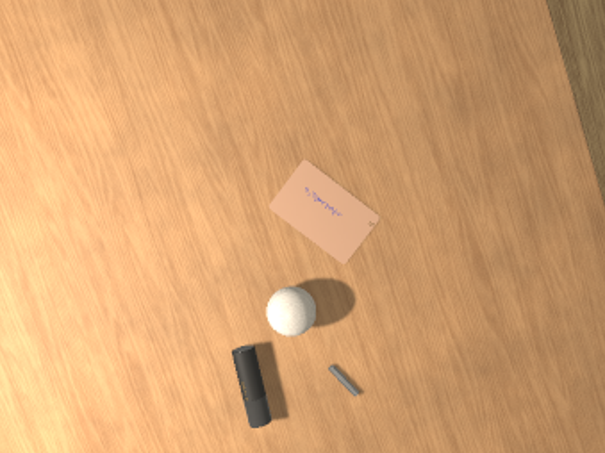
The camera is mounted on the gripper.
(1) Estimate depth: the card located at (323, 211). (Unit: centimetres)
Solution: 43.4 cm.
(2) Give me the depth of the point at (106, 378). (Unit: centimetres)
Solution: 43.4 cm.
(3) Tell me the distance between the battery located at (252, 386) and the point at (159, 284). (Unit: centimetres)
Solution: 12.3 cm.
(4) Could you work out the distance between the ball located at (291, 311) and the point at (222, 316), in centimetres?
Solution: 7.7 cm.
(5) The battery located at (252, 386) is less than 71 cm from camera, true? Answer yes or no.
Solution: Yes.
(6) How far does the camera sit from the ball located at (291, 311), in centimetres?
Solution: 39.3 cm.
(7) Need depth of the point at (159, 284) from the camera. (Unit: centimetres)
Solution: 43.4 cm.
(8) the depth at the point at (222, 316), in centimetres?
Solution: 43.5 cm.
